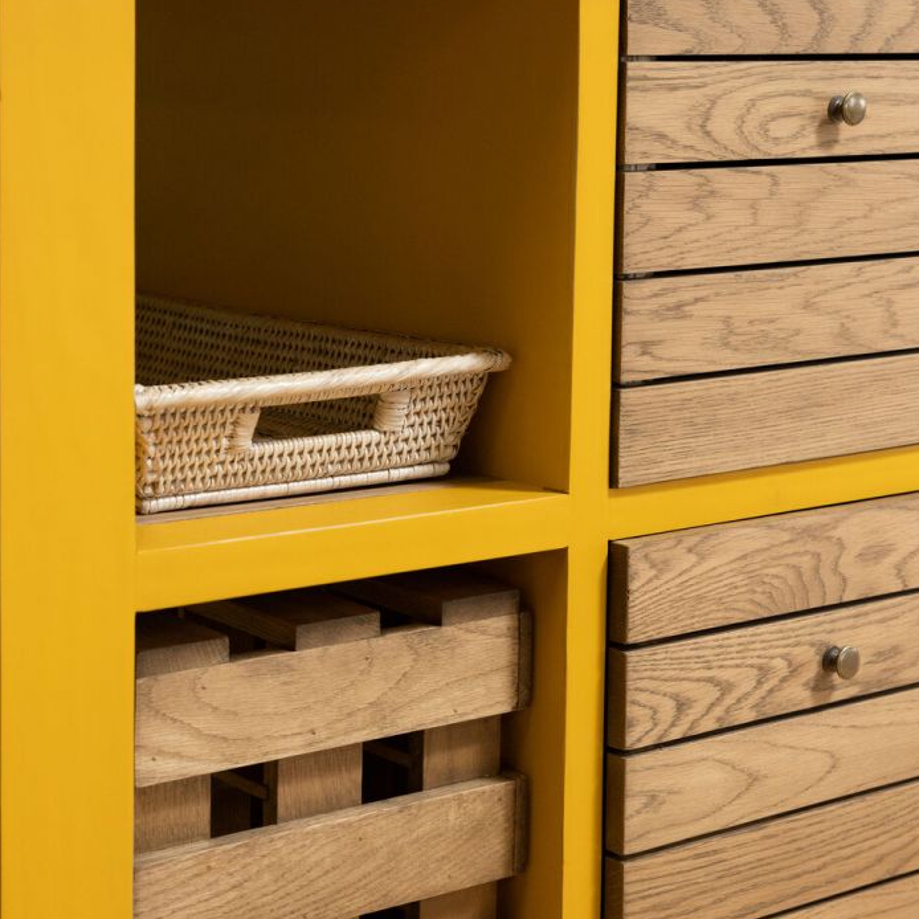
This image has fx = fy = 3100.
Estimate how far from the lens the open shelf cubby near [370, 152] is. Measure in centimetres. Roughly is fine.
Approximately 178 centimetres.
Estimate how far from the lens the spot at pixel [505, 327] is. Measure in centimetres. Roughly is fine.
Approximately 171 centimetres.
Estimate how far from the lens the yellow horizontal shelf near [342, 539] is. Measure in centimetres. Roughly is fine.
Approximately 159 centimetres.
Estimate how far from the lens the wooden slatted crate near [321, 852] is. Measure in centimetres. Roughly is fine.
Approximately 163 centimetres.
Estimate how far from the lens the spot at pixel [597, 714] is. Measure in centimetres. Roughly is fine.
Approximately 171 centimetres.
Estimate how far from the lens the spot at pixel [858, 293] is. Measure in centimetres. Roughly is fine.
Approximately 177 centimetres.
